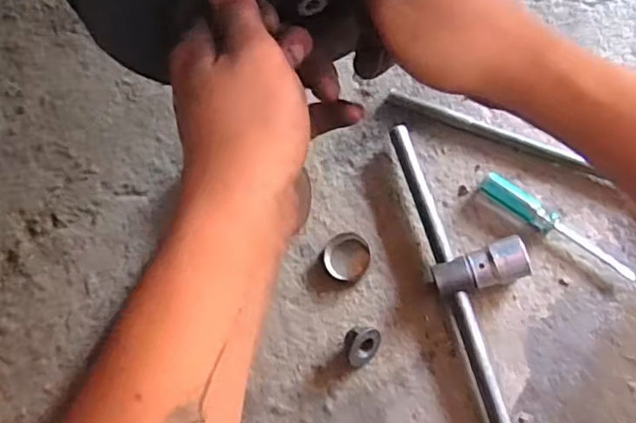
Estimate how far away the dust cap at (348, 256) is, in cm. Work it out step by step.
Opposite edges: (345, 233), (345, 286)
Physical size: about 5.7 cm
Apparent size = 286 - 233 = 53 px
Focal length: about 620 px
Distance = focal length * physical size / apparent size = 620 * 5.7 / 53 = 66.7 cm
